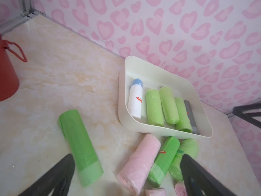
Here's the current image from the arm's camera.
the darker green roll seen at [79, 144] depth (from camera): 223 millimeters
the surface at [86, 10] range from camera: 412 millimeters
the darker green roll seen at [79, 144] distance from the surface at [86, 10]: 448 millimeters
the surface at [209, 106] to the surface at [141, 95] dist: 533 millimeters
